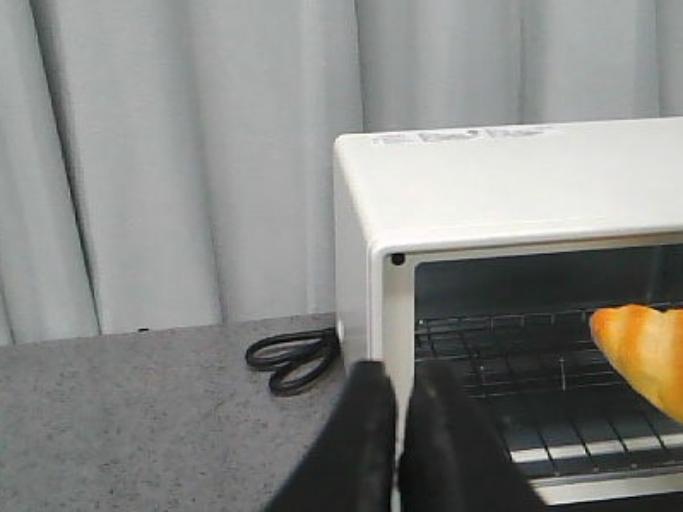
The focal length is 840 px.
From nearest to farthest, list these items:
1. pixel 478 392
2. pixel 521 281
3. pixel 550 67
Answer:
1. pixel 478 392
2. pixel 521 281
3. pixel 550 67

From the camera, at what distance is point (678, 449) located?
0.545 metres

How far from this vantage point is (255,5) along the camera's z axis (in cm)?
68.3

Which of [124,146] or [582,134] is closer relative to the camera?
[582,134]

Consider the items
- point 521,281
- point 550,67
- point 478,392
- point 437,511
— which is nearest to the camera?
point 437,511

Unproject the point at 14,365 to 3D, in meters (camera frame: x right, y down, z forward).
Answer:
(-0.270, 0.089, 0.738)

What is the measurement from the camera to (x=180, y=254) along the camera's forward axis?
75.7cm

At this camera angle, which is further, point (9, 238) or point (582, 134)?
point (9, 238)

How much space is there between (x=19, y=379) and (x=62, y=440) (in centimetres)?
9.8

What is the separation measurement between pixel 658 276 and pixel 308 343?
29.2 centimetres

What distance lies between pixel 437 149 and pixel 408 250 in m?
0.159

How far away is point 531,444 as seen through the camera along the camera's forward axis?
551 mm

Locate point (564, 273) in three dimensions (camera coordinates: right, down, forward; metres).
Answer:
(0.172, 0.013, 0.646)

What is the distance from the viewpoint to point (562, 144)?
1.959ft

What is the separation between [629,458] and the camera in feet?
1.772

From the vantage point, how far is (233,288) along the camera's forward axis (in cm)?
80.1

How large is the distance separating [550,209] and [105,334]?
0.451 meters

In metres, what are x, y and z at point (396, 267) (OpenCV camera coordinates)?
(0.030, 0.007, 0.463)

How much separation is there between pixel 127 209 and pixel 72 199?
0.154ft

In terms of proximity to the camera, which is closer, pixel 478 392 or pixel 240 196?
pixel 478 392

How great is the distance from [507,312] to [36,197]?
393mm

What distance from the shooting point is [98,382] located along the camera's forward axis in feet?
2.330

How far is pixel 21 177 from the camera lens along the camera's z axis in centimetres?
70.4
